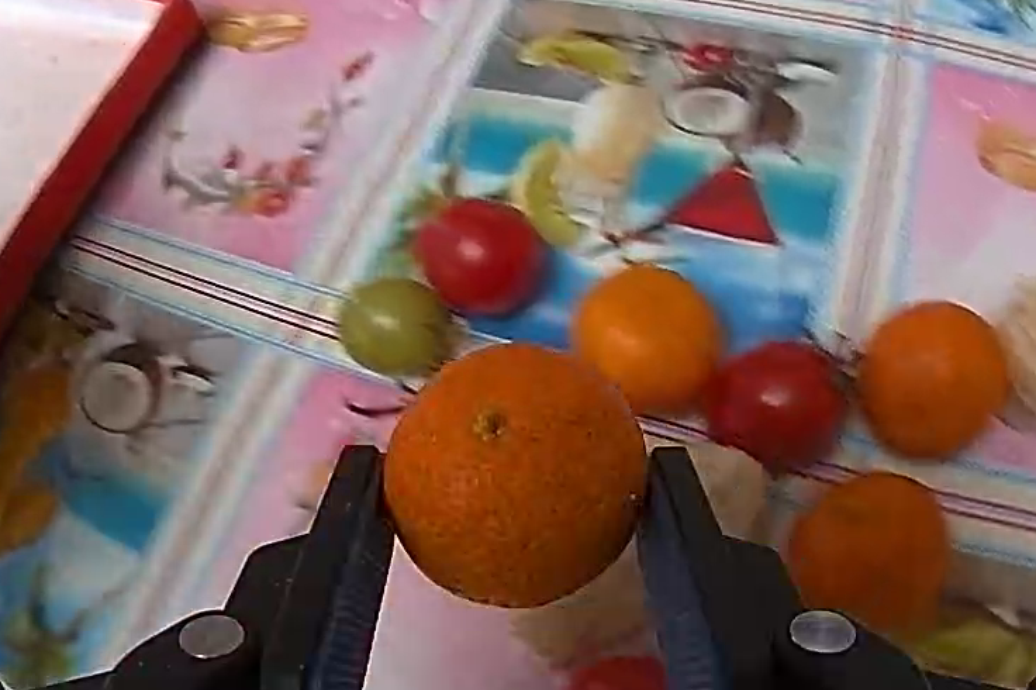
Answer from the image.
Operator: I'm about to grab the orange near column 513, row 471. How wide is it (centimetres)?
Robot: 3.3 cm
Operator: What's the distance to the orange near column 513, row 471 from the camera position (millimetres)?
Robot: 101 mm
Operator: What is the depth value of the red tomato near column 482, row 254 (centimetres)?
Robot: 21.2 cm
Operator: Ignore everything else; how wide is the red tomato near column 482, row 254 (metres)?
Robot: 0.029 m
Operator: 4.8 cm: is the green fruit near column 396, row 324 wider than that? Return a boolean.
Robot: false
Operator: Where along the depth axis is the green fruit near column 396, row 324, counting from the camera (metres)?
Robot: 0.212 m
